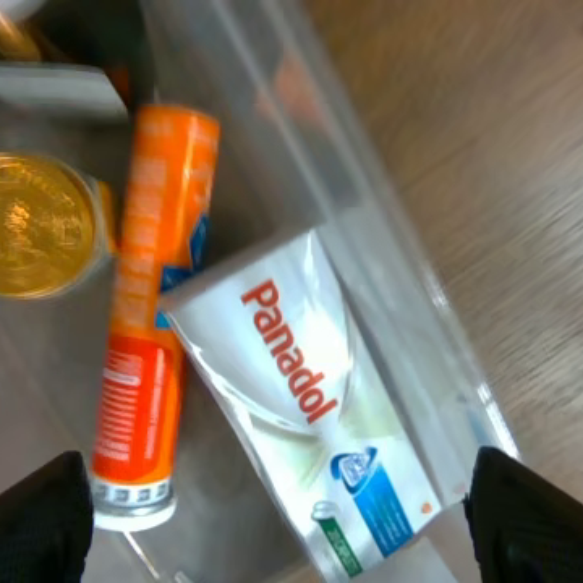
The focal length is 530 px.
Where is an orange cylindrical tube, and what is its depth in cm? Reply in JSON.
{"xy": [177, 131], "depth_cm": 16.8}
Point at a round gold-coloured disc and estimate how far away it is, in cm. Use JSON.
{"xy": [15, 225], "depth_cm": 14.1}
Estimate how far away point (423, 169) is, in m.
0.211
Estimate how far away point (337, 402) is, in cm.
16.9
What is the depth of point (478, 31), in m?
0.208
